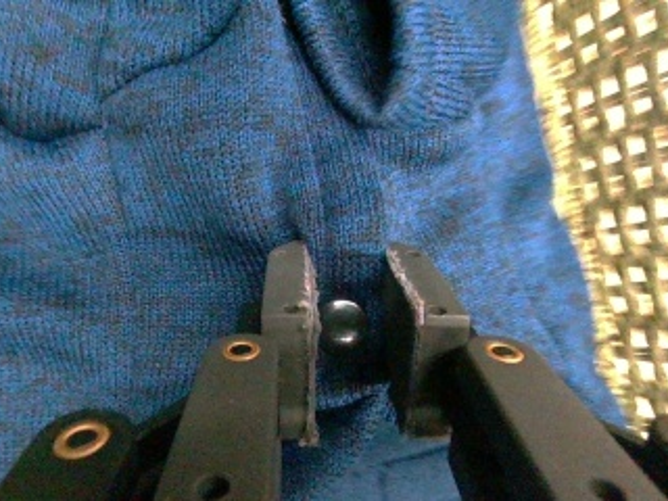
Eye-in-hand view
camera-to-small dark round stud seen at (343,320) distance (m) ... 0.10
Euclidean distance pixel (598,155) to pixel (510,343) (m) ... 0.13
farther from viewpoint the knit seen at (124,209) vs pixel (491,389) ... knit seen at (124,209)
